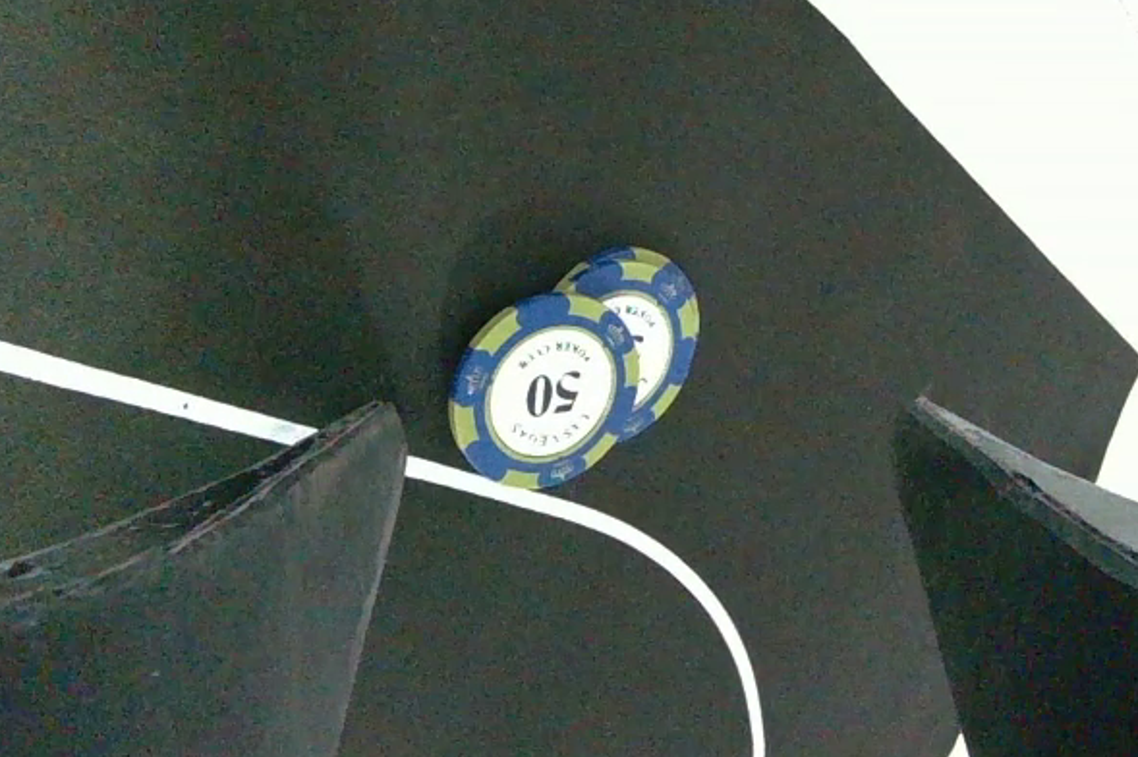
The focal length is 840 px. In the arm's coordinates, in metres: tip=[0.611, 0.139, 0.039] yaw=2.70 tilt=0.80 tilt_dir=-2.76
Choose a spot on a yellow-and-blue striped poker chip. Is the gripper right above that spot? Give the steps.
Yellow-and-blue striped poker chip: pixel (545, 381)
Spot straight below the gripper: (586, 378)
Gap right in the image ≈ -0.008 m
Gap up in the image ≈ 0.002 m
Image right, in the arm's axes = (cos(yaw), sin(yaw)) = (cos(2.70), sin(2.70)) = (-0.904, 0.427)
Image up, in the arm's axes = (-sin(yaw), cos(yaw)) = (-0.427, -0.904)
Move = gap right × image right + gap up × image up = -0.008 × (-0.904, 0.427) + 0.002 × (-0.427, -0.904) = (0.006, -0.005) m
New position = tip + move = (0.611, 0.139) + (0.006, -0.005) = (0.617, 0.134) m
Length of the move = √(0.006² + (-0.005)²) = 0.008 m
Lined up (within 0.02 m)? 0.008 < 0.02, so yes
